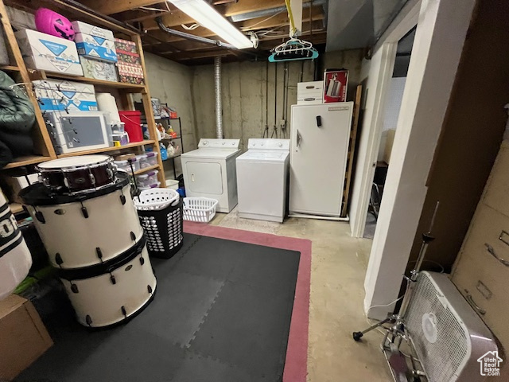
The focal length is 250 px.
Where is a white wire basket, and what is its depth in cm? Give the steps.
Pixel: (156, 199)
Edges: (134, 202), (179, 196)
Size in the image = sqrt((179 - 134)^2 + (202 - 196)^2) = 45 px
Real size: about 40.1 cm
Depth = focal length * real size / size in the image = 250 * 40.1 / 45 = 222.8 cm
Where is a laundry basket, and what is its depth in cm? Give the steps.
Pixel: (161, 220)
Edges: (155, 189), (168, 258)
Size in the image = sqrt((168 - 155)^2 + (258 - 189)^2) = 70 px
Real size: about 56.9 cm
Depth = focal length * real size / size in the image = 250 * 56.9 / 70 = 203.2 cm
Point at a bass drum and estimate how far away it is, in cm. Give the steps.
Pixel: (85, 224)
Edges: (34, 220), (141, 227)
Size in the image = sqrt((141 - 34)^2 + (227 - 220)^2) = 107 px
Real size: about 57.2 cm
Depth = focal length * real size / size in the image = 250 * 57.2 / 107 = 133.6 cm
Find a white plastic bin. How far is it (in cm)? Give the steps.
Pixel: (199, 208)
Edges: (184, 209), (215, 208)
Size in the image = sqrt((215 - 184)^2 + (209 - 208)^2) = 31 px
Real size: about 34.4 cm
Depth = focal length * real size / size in the image = 250 * 34.4 / 31 = 277.4 cm
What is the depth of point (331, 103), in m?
2.278
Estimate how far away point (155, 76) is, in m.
2.869
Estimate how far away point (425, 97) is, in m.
1.160
